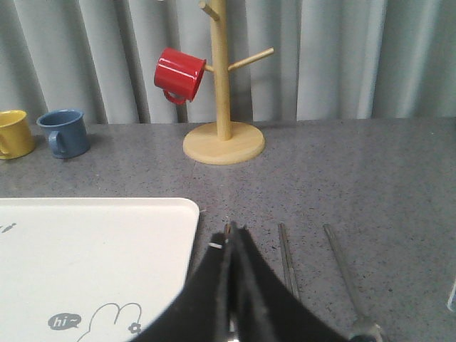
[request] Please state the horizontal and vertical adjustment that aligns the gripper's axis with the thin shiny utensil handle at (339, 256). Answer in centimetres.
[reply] It's 12.3 cm right and 16.6 cm down in the gripper's frame.
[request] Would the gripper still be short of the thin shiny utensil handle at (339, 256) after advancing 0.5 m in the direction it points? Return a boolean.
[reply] False
